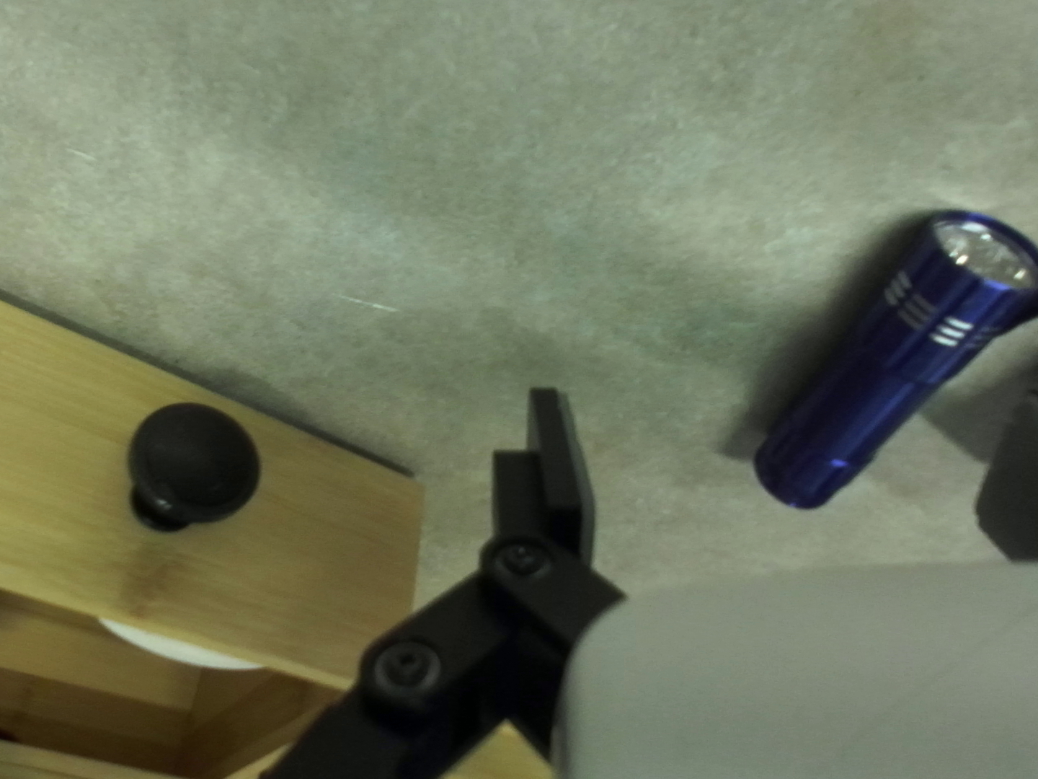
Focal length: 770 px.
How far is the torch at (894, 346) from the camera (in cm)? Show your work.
Actual span ≈ 8.5 cm
Edge pixels: (754, 464), (1025, 238)
Span in pixels = √((1025 - 754)² + (464 - 238)²) = 353 px
Distance from the camera = focal length × actual span / span in pixels = 770 × 8.5 / 353 = 18.5 cm
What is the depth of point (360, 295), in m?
0.198
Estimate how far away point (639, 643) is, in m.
0.075
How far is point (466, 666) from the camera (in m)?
0.096
